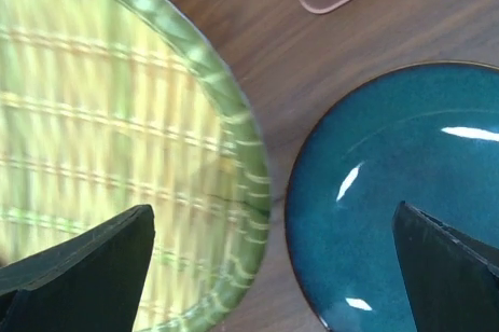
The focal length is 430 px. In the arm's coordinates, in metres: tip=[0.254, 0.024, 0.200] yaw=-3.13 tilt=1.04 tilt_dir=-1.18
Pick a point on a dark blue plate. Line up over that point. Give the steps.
Dark blue plate: pixel (469, 142)
Spot straight below the gripper: (271, 208)
Error right in the image ≈ 0.042 m
Error up in the image ≈ 0.035 m
Image right, in the arm's axes = (cos(yaw), sin(yaw)) = (cos(-3.13), sin(-3.13)) = (-1.000, -0.012)
Image up, in the arm's axes = (-sin(yaw), cos(yaw)) = (0.012, -1.000)
Move = error right × image right + error up × image up = 0.042 × (-1.000, -0.012) + 0.035 × (0.012, -1.000) = (-0.042, -0.036) m
Target = tip + move = (0.254, 0.024) + (-0.042, -0.036) = (0.212, -0.012) m
Length of the move = √((-0.042)² + (-0.036)²) = 0.055 m
Lined up before the move (within 0.02 m)? 0.055 ≥ 0.02, so no
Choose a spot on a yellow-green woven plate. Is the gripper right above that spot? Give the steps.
Yellow-green woven plate: pixel (79, 102)
Spot straight below the gripper: (271, 208)
Error right in the image ≈ -0.070 m
Error up in the image ≈ 0.040 m
Image right, in the arm's axes = (cos(yaw), sin(yaw)) = (cos(-3.13), sin(-3.13)) = (-1.000, -0.012)
Image up, in the arm's axes = (-sin(yaw), cos(yaw)) = (0.012, -1.000)
Move = error right × image right + error up × image up = -0.070 × (-1.000, -0.012) + 0.040 × (0.012, -1.000) = (0.070, -0.039) m
Target = tip + move = (0.254, 0.024) + (0.070, -0.039) = (0.324, -0.015) m
Length of the move = √(0.070² + (-0.039)²) = 0.080 m
Lined up (within 0.02 m)? 0.080 ≥ 0.02, so no
